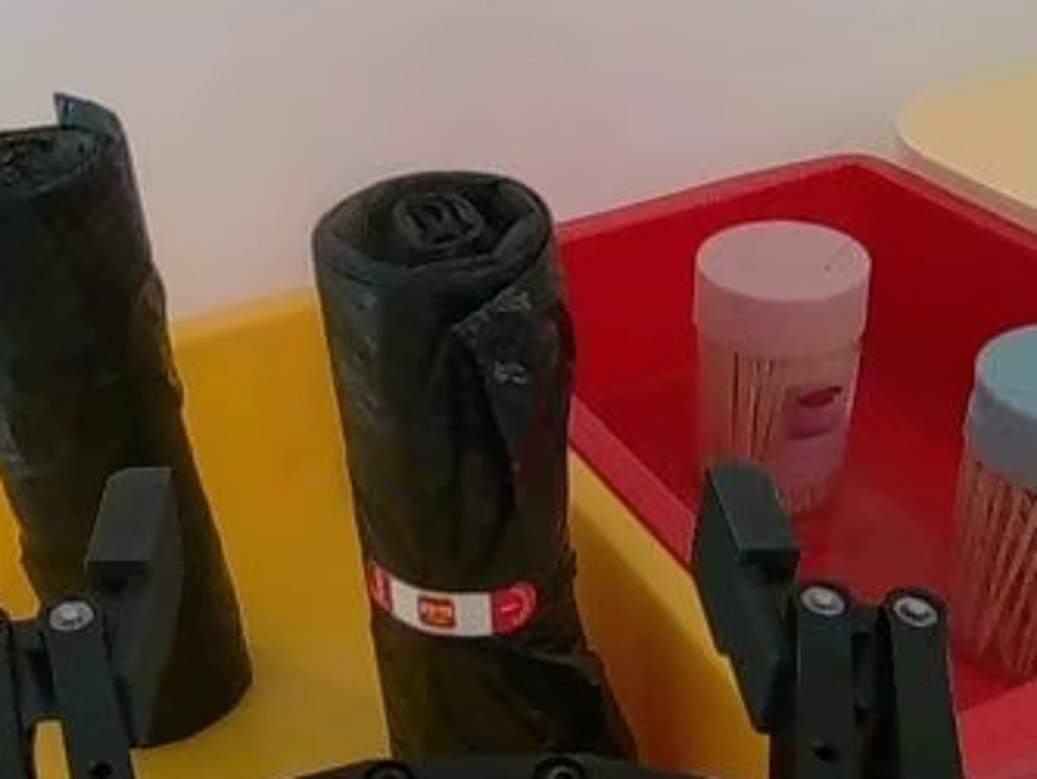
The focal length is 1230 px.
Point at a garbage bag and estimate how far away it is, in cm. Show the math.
Location: (456, 456)
Edges: (354, 491), (567, 457)
Size in pixels = √((567 - 354)² + (491 - 457)²) = 216 px
Actual size ≈ 4.0 cm
Depth = focal length · actual size / size in pixels = 1230 · 4.0 / 216 = 22.8 cm
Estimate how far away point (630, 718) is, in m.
0.289
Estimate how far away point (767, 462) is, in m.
0.377
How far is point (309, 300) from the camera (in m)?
0.398
